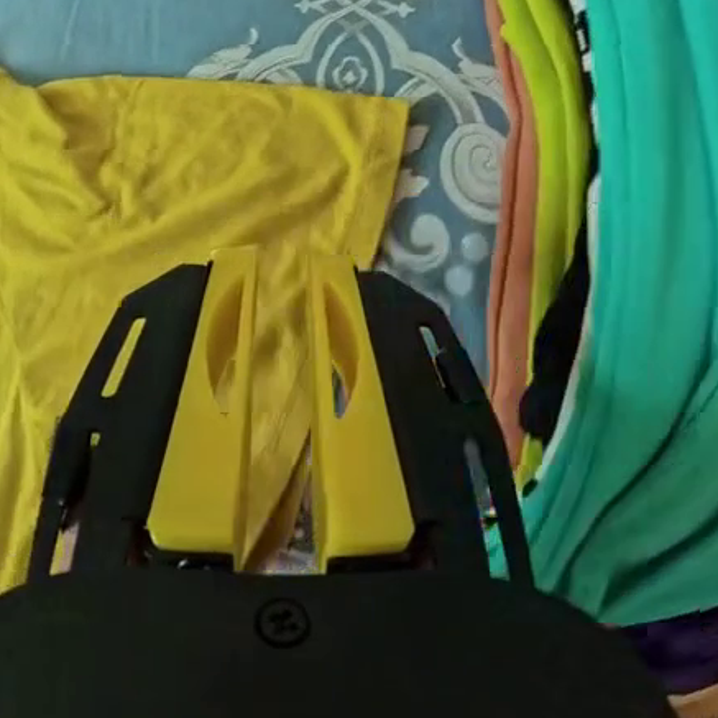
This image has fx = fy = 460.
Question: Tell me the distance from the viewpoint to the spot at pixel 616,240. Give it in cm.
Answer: Close to 12.5cm.

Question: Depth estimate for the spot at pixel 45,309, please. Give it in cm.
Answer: It's about 27.8cm away.

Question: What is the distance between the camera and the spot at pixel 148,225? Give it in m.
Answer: It's 0.273m away.

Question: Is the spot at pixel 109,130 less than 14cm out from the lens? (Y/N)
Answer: N

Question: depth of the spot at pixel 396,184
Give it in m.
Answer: 0.266m from the camera.

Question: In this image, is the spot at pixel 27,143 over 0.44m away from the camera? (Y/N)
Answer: N

